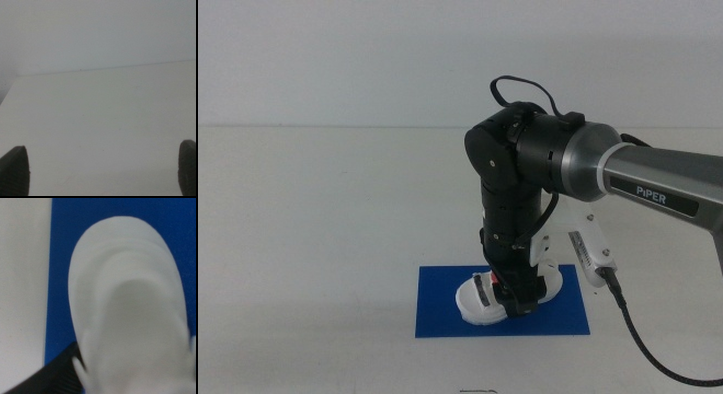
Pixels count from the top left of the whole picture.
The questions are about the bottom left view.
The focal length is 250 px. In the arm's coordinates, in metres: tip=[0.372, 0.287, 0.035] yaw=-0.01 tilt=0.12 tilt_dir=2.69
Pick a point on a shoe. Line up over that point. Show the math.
Shoe: pixel (128, 307)
Going straight down, the gripper lands at: (142, 358)
Gap right in the image ≈ -0.008 m
Gap up in the image ≈ 0.023 m
Image right, in the arm's axes = (cos(yaw), sin(yaw)) = (cos(-0.01), sin(-0.01)) = (1.000, -0.010)
Image up, in the arm's axes = (-sin(yaw), cos(yaw)) = (0.010, 1.000)
Move = gap right · image right + gap up · image up = -0.008 · (1.000, -0.010) + 0.023 · (0.010, 1.000) = (-0.008, 0.023) m
Goal = tip + move = (0.372, 0.287) + (-0.008, 0.023) = (0.364, 0.310) m
Distance to move = √((-0.008)² + 0.023²) = 0.024 m
Lined up already (within 0.02 m)? 0.024 ≥ 0.02, so no
